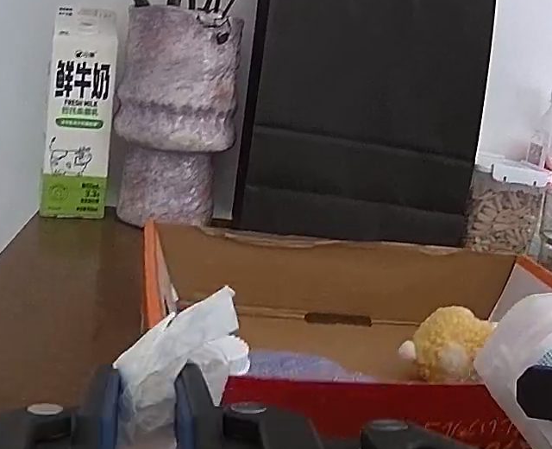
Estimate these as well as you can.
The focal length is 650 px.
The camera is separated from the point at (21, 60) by 73.4 cm.
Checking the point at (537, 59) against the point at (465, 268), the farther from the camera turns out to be the point at (537, 59).
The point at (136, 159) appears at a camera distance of 68.5 cm.
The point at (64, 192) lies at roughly 68.4 cm from the camera.
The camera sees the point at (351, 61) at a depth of 67.4 cm.
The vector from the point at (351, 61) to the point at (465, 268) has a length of 25.9 cm.
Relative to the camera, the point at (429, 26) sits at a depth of 67.0 cm.
